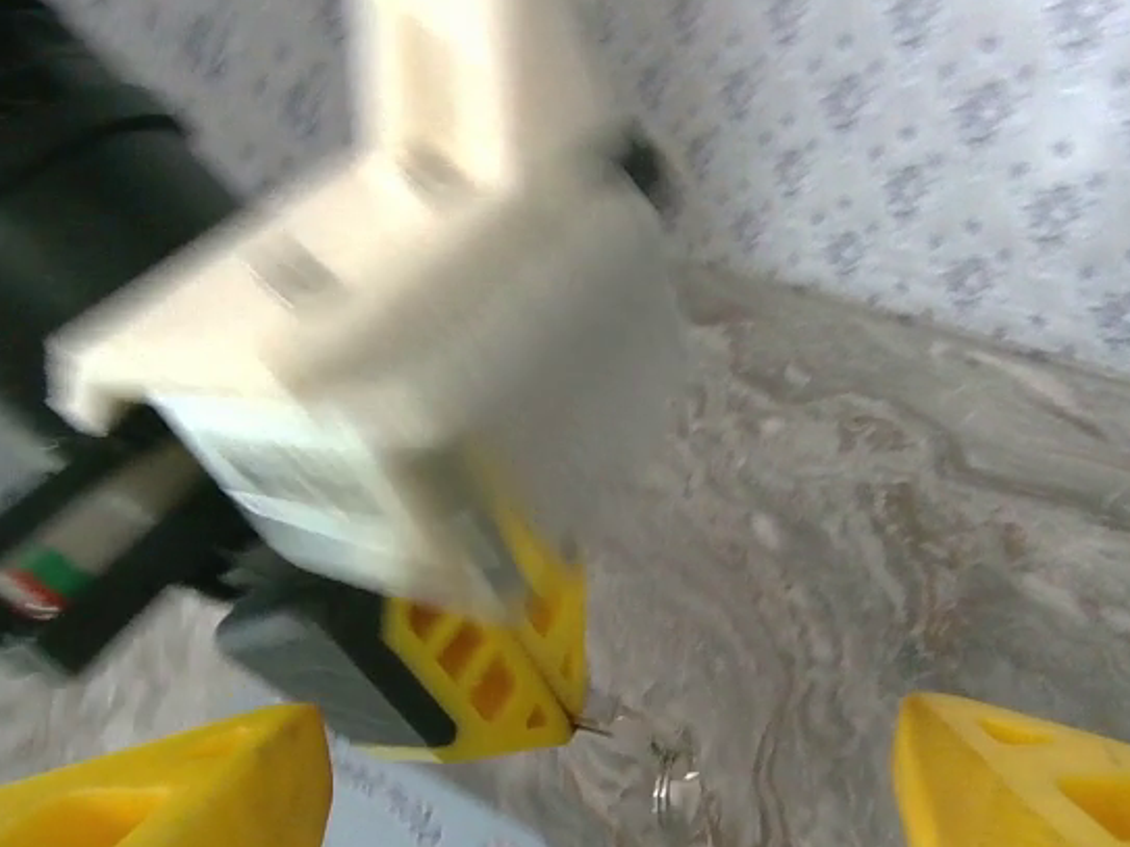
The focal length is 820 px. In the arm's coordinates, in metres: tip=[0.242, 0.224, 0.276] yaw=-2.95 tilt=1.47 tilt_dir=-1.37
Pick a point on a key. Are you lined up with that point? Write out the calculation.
Key: at (662, 775)
Going straight down, the gripper lands: below the picture
Gap right in the picture ≈ -0.013 m
Gap up in the picture ≈ 0.175 m
Picture right, in the arm's axes = (cos(yaw), sin(yaw)) = (cos(-2.95), sin(-2.95)) = (-0.982, -0.190)
Picture up, in the arm's axes = (-sin(yaw), cos(yaw)) = (0.190, -0.982)
Move = gap right × picture right + gap up × picture up = -0.013 × (-0.982, -0.190) + 0.175 × (0.190, -0.982) = (0.046, -0.169) m
New position = tip + move = (0.242, 0.224) + (0.046, -0.169) = (0.288, 0.055) m
Length of the move = √(0.046² + (-0.169)²) = 0.175 m
Lined up (within 0.02 m)? 0.175 ≥ 0.02, so no
